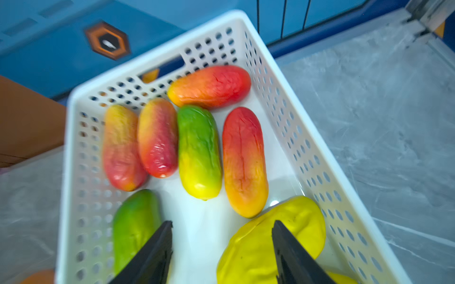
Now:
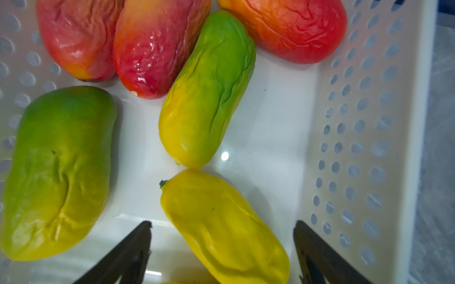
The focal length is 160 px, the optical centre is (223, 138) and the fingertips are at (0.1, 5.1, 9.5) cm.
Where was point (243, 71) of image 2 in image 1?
[211, 128]
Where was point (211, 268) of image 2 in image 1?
out of view
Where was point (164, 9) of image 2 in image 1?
[155, 128]
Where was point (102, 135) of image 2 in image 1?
[153, 213]
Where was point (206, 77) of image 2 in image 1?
[195, 142]
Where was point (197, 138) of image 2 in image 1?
[208, 175]
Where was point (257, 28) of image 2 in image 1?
[204, 103]
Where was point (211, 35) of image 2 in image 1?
[186, 121]
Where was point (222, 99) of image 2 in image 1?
[209, 148]
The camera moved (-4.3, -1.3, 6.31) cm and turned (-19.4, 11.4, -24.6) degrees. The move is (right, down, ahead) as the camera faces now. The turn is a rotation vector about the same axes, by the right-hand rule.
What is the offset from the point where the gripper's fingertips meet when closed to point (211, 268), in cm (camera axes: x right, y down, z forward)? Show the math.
In image 1: out of view, so can't triangulate
Depth ~ 10.9 cm
Right of the camera ~ -0.8 cm
Down from the camera ~ 8.3 cm
Offset = (right, down, depth) - fingertips = (-0.8, 8.3, 10.9) - (0.1, 5.1, 9.5) = (-0.9, 3.2, 1.4) cm
Would closing now pinch that exact spot? no
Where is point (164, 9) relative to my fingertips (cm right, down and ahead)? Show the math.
In image 1: (155, 128)
Lens distortion: small, but non-square pixels can throw off triangulation
Depth ~ 11.0 cm
Right of the camera ~ -4.0 cm
Down from the camera ~ -8.4 cm
Offset = (right, down, depth) - fingertips = (-4.0, -8.4, 11.0) - (0.1, 5.1, 9.5) = (-4.1, -13.5, 1.5) cm
Would closing now pinch that exact spot? no
